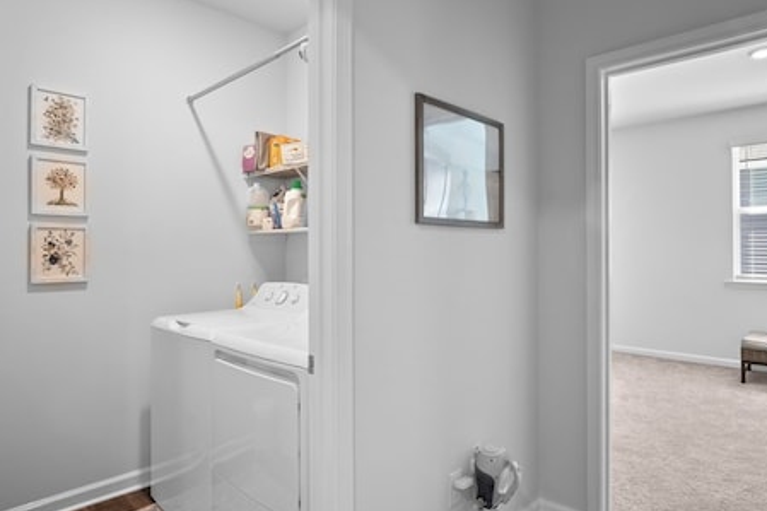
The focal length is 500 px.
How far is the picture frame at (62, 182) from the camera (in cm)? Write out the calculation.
Opposite edges: (57, 158), (57, 216)
Actual span ≈ 28.1 cm
Span in pixels = 216 - 158 = 58 px
Depth = focal length * actual span / span in pixels = 500 * 28.1 / 58 = 242.2 cm
